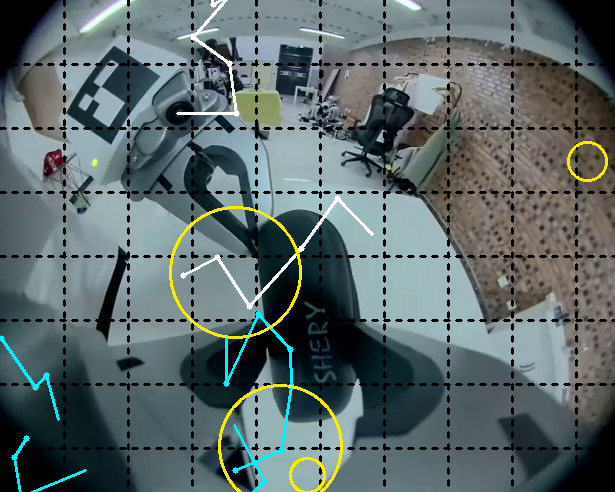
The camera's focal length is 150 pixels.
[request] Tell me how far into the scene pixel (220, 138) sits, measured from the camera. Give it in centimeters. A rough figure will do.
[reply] 9 cm
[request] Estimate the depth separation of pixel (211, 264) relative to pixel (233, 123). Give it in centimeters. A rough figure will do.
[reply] 10 cm
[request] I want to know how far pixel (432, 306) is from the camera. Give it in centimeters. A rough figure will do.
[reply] 19 cm
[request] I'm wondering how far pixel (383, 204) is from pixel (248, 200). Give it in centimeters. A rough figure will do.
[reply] 29 cm
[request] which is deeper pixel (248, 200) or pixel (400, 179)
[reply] pixel (400, 179)
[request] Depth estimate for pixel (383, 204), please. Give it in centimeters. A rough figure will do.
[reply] 30 cm
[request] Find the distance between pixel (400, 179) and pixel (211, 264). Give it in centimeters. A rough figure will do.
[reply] 229 cm
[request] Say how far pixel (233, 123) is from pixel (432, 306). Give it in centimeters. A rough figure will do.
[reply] 33 cm
